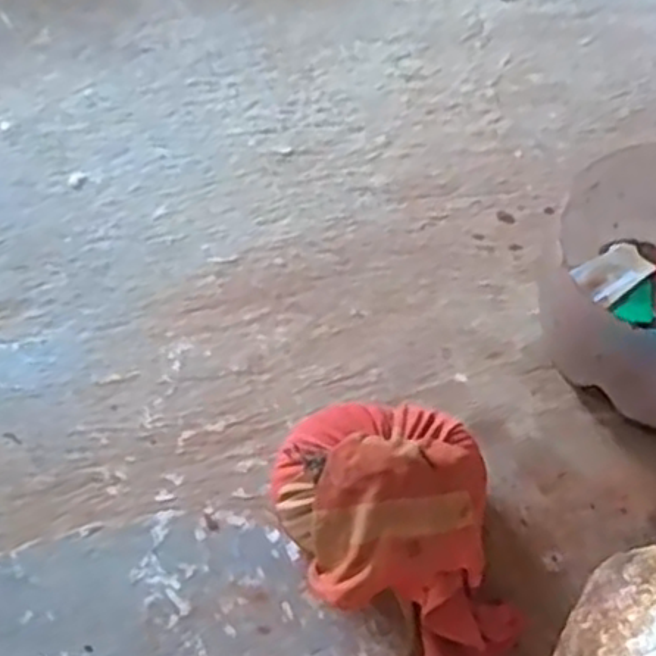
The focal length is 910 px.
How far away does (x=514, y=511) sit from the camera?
0.718m

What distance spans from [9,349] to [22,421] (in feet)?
0.271

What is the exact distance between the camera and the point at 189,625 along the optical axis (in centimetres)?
66.0

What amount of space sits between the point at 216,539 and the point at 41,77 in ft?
1.976

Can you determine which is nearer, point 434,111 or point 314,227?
point 314,227

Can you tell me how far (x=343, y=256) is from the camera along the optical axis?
90.2 cm

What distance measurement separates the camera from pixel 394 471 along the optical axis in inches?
23.03

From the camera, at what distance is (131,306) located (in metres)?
0.869

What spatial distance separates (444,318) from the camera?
844mm

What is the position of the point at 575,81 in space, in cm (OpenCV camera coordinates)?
(27.9, -26.7, 106.2)

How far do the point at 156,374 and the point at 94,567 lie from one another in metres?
0.187

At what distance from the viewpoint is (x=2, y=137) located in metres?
1.013

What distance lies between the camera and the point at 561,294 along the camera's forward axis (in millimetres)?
725

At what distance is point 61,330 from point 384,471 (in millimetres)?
393

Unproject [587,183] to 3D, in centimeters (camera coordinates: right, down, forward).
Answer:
(23.3, -12.5, 83.3)

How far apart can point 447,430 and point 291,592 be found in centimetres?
17.0

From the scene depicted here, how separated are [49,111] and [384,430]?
1.877 feet

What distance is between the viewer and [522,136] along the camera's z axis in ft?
3.319

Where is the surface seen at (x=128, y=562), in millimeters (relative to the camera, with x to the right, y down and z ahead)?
(-152, 181, 695)
